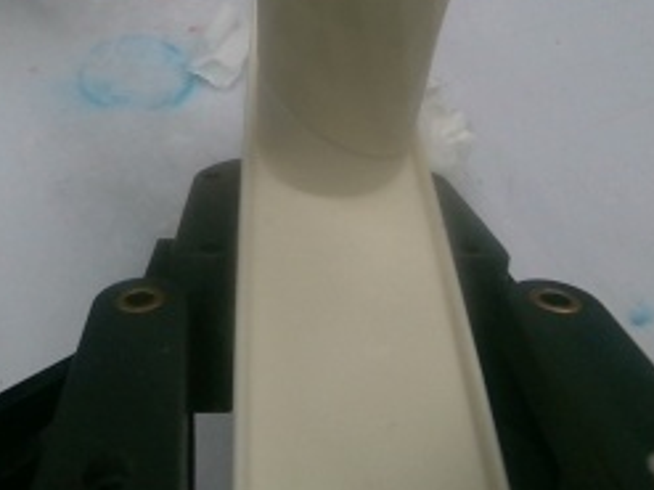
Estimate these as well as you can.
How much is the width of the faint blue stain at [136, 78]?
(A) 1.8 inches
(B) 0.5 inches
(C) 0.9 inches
A
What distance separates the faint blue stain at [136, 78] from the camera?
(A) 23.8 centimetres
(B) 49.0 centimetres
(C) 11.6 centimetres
A
